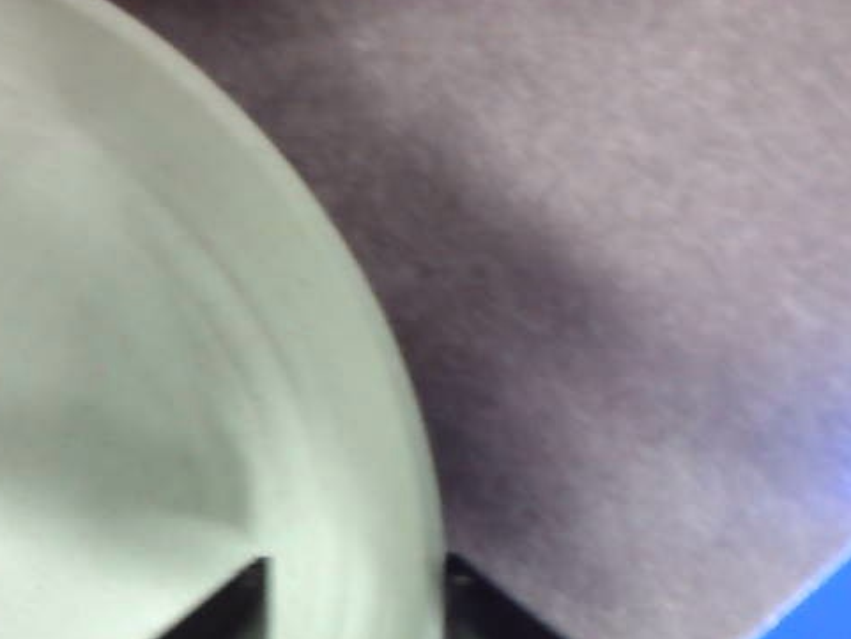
[request] lateral offset of the plate located at (x=45, y=349) from the end effector's fingertips.
(1) 6 centimeters to the right
(2) 6 centimeters to the left
[reply] 2
[request] In the gripper's own frame, what's the up/down move from the current aim to the plate located at (x=45, y=349)?
(1) 3 centimeters down
(2) 3 centimeters up
[reply] 2
[request] Estimate the camera's range to the plate located at (x=45, y=349).
(1) 52 centimeters
(2) 28 centimeters
(3) 8 centimeters
(4) 15 centimeters
[reply] 4
